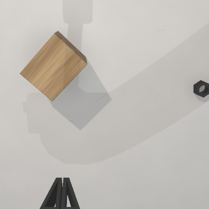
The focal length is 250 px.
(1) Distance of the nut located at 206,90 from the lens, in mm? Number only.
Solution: 360
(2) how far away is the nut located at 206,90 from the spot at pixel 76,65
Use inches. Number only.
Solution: 7.4
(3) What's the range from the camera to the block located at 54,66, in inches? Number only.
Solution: 10.9
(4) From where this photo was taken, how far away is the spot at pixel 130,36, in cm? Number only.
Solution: 33.2
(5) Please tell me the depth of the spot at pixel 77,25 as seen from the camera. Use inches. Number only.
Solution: 12.6
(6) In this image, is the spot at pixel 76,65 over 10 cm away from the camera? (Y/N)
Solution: Y
